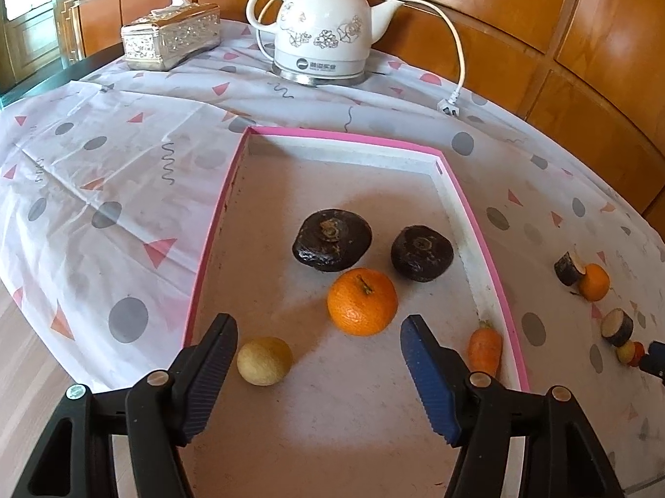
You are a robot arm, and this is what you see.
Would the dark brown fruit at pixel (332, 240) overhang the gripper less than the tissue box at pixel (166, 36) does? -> yes
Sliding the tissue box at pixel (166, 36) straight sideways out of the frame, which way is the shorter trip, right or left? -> left
